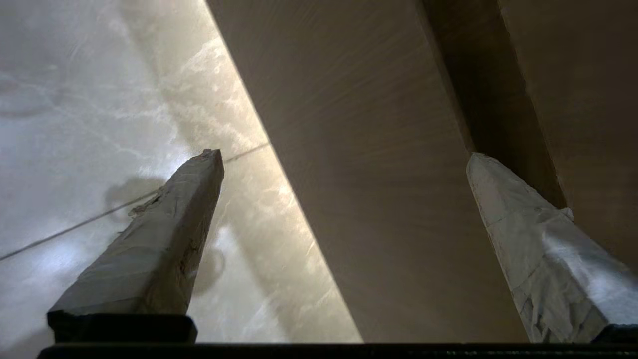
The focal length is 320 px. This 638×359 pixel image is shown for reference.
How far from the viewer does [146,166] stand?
1.662ft

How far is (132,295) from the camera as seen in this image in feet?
0.22

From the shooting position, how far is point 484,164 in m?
0.11

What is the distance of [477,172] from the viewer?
117 millimetres
